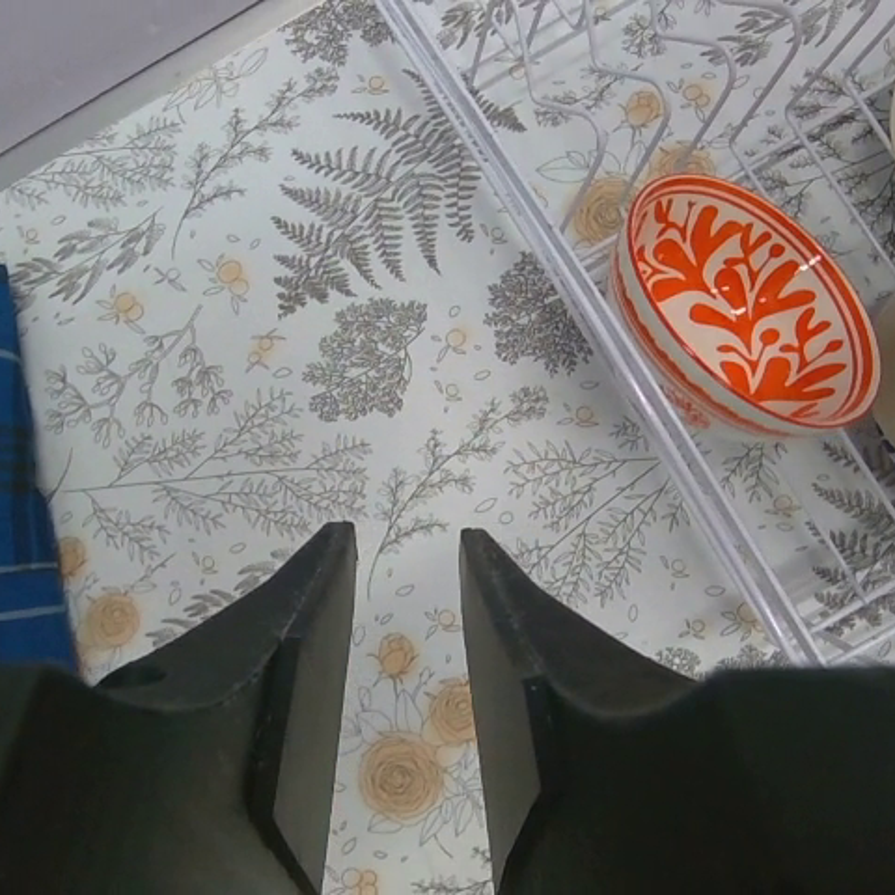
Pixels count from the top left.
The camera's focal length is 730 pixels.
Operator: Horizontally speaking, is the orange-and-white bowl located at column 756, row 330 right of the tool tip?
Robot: yes
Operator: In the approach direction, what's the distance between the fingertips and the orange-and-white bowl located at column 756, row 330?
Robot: 16.0 cm ahead.
